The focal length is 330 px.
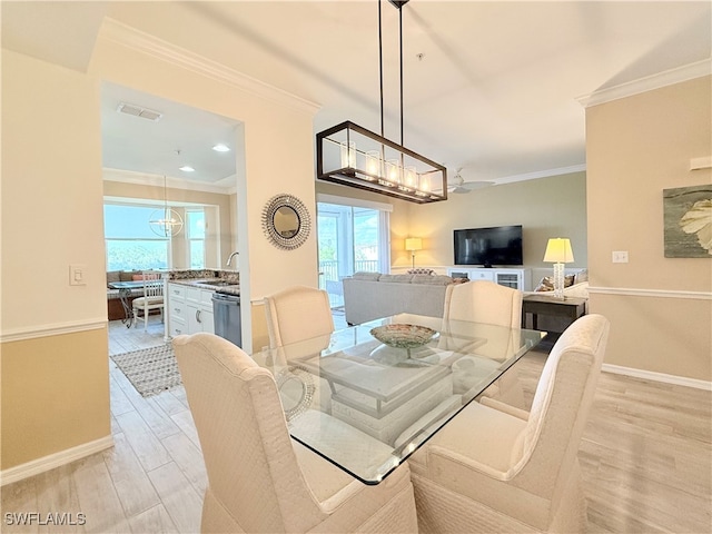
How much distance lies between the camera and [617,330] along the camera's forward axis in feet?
10.4

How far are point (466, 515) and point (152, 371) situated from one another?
3.42 meters

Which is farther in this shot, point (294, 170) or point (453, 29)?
point (294, 170)

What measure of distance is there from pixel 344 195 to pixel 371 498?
5.76 m

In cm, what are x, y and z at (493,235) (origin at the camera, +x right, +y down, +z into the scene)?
(287, -66, 691)

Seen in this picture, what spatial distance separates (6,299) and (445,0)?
9.72ft

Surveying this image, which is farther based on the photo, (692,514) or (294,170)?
(294,170)

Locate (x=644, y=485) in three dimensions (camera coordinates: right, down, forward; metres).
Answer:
(1.47, 1.11, 1.68)

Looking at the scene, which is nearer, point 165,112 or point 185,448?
point 185,448

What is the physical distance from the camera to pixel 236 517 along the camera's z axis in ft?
3.45

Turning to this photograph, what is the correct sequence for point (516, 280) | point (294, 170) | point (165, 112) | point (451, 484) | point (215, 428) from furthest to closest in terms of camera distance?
point (516, 280) > point (294, 170) > point (165, 112) > point (451, 484) > point (215, 428)

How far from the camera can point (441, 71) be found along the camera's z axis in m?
2.69

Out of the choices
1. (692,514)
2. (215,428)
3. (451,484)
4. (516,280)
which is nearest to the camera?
(215,428)

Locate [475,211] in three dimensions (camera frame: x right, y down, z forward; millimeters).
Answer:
(2647, -1219, 7328)

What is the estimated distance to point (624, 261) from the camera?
3115 millimetres

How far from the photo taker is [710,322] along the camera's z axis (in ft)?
9.00

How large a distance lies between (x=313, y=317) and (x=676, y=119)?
3473 mm

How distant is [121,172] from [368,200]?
14.4 ft

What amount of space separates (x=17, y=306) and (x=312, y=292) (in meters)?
1.67

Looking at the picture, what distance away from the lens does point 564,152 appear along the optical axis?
5152 mm

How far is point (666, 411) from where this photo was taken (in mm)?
2422

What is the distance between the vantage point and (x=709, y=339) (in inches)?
108

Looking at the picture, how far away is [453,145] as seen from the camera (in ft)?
15.2
